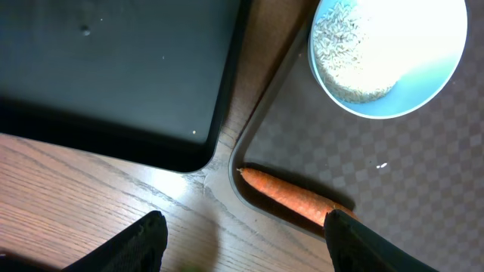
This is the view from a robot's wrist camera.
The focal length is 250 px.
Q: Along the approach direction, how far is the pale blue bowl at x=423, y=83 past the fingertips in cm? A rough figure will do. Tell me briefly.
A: It's 13 cm.
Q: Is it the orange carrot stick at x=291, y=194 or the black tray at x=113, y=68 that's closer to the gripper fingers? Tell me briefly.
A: Closest is the orange carrot stick.
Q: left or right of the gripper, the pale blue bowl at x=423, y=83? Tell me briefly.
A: The answer is right.
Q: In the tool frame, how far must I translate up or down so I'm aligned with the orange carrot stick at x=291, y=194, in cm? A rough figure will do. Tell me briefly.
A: Move 8 cm down.
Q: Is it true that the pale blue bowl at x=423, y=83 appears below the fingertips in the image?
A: No.
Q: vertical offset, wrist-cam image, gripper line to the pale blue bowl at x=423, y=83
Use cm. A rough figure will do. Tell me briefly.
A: Nudge it 2 cm up.
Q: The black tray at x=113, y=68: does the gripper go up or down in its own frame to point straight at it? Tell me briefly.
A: It's up in the gripper's frame.
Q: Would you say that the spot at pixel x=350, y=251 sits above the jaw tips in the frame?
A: No.
